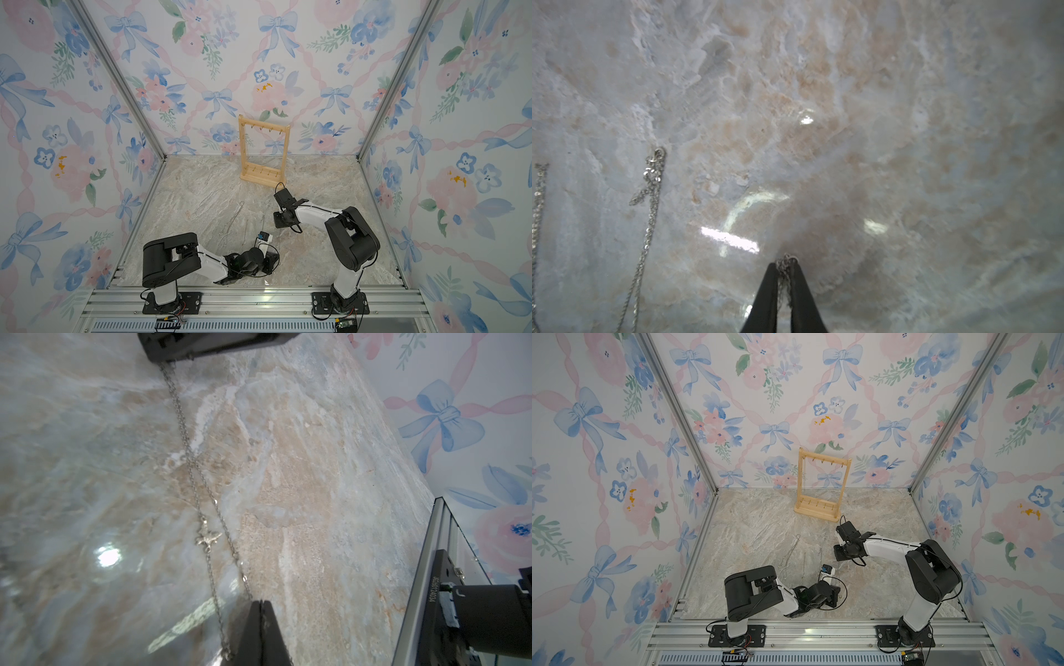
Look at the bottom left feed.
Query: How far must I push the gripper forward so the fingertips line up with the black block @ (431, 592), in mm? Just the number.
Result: 90
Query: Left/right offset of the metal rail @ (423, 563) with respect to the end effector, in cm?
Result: 21.4 right
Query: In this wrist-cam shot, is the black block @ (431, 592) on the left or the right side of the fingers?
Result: right
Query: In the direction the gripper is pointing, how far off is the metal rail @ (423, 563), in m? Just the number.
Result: 0.123
